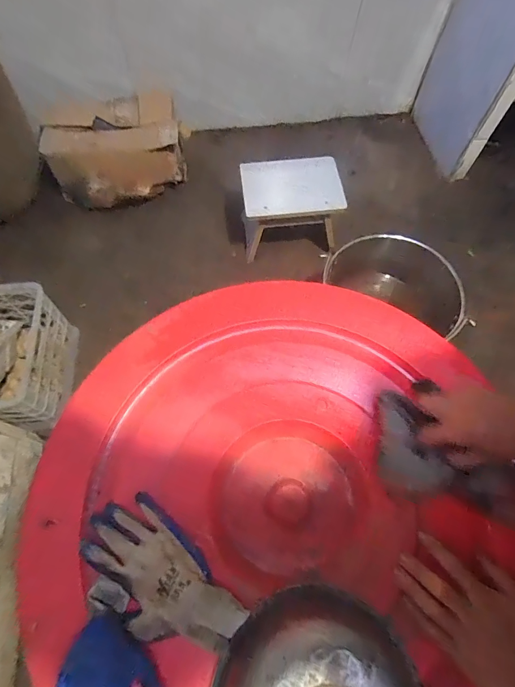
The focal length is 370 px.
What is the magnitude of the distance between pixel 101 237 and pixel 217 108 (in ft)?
2.32

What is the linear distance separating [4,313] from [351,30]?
5.066ft

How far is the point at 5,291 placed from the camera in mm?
980

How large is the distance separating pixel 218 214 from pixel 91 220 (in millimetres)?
465

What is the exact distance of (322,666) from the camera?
1.122ft

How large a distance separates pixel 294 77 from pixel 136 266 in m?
0.99

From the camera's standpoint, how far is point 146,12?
1.20 meters

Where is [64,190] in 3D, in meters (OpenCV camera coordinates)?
(-0.679, -0.539, 1.309)

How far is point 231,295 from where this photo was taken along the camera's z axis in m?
0.58

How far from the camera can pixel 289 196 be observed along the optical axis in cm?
111.2

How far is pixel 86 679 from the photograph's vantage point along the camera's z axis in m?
0.38

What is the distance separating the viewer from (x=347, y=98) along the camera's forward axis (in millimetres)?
1591

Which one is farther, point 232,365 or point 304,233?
point 304,233

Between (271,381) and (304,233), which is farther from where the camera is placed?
(304,233)

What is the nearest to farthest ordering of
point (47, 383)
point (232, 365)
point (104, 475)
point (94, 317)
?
point (104, 475)
point (232, 365)
point (47, 383)
point (94, 317)

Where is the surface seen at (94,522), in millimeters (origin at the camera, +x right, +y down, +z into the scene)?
(-198, 216, 450)

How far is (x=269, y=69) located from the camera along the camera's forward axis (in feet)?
4.73

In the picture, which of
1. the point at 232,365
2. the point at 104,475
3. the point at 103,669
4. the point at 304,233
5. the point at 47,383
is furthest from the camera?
the point at 304,233

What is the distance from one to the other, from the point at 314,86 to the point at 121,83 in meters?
0.76

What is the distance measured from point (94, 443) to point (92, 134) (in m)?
1.16

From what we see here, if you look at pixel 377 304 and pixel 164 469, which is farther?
pixel 377 304

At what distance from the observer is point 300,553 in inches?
18.17

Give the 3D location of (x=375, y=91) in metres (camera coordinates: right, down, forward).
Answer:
(0.504, -1.078, 1.589)
